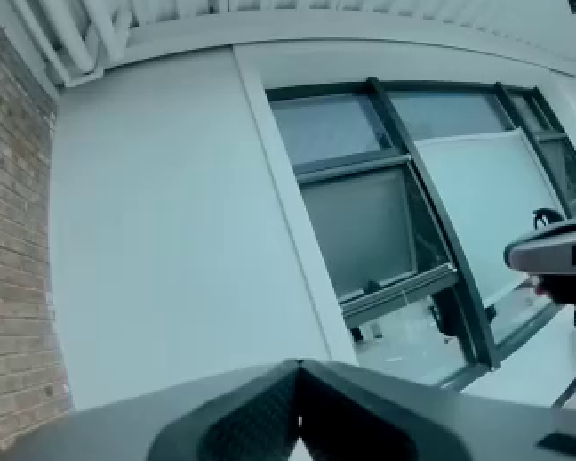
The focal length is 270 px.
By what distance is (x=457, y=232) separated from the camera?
1.669m

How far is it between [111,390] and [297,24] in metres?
2.143

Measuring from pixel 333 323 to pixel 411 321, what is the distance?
0.859 metres

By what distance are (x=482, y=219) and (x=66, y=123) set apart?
2761mm

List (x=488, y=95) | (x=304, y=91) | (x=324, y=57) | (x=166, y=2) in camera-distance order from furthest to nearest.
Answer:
(x=488, y=95) → (x=304, y=91) → (x=324, y=57) → (x=166, y=2)

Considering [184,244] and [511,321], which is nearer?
[184,244]

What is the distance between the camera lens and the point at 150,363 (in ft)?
2.991

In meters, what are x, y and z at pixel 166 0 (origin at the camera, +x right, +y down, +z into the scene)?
(-0.714, -1.323, 1.191)

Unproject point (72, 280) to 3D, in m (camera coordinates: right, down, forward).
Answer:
(-0.908, 0.212, 0.952)

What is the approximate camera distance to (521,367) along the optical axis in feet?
4.507

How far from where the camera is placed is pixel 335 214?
1.628m

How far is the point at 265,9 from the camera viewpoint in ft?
4.662

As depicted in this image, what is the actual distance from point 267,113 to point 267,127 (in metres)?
0.095

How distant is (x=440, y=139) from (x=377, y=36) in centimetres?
92.5

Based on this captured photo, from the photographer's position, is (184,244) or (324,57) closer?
(184,244)

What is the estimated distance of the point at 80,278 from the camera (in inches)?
37.85

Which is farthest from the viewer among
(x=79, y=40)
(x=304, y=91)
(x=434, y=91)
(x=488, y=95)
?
(x=488, y=95)

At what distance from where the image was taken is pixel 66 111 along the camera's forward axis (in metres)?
1.175

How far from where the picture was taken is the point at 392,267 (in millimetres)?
1725

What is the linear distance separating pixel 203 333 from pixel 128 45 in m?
1.550

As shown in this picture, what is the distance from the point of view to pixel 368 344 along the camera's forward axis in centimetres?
151.5

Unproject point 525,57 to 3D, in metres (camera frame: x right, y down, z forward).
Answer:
(2.627, -1.921, 2.050)

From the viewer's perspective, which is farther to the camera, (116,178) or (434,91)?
(434,91)
